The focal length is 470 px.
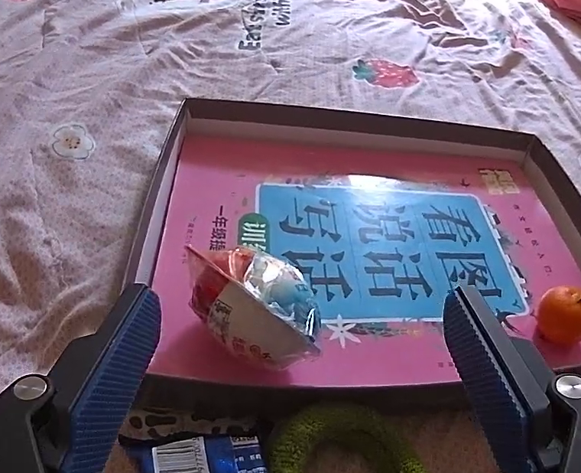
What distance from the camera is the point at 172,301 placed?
25.0 cm

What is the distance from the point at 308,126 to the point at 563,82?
405mm

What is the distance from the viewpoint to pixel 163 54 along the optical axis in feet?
1.365

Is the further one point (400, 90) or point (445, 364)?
point (400, 90)

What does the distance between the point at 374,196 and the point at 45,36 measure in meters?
0.366

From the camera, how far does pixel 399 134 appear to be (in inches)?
14.50

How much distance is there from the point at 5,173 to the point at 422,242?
28.6 cm

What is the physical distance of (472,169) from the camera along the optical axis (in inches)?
14.49

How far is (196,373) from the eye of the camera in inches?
8.76

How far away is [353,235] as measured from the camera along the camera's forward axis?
30.2 cm

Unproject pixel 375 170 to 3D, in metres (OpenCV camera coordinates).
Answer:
(0.065, -0.050, 0.355)

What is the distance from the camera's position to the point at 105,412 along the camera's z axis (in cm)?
8.3

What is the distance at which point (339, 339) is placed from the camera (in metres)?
0.247

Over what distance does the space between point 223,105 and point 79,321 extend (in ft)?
0.645

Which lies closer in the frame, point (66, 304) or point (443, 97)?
point (66, 304)

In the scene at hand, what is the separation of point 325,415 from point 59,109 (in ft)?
0.981

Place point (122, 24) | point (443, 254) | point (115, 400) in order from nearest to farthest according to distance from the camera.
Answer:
point (115, 400), point (443, 254), point (122, 24)

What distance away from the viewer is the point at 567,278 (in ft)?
0.957

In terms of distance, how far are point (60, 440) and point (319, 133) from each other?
1.059 feet

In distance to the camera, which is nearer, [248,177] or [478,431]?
[478,431]

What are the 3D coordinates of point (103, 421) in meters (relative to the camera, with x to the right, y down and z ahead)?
(-0.036, 0.037, 0.082)

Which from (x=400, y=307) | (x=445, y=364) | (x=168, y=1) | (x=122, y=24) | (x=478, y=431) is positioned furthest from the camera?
(x=168, y=1)

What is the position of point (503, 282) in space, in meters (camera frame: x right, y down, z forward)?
(0.138, 0.033, 0.287)
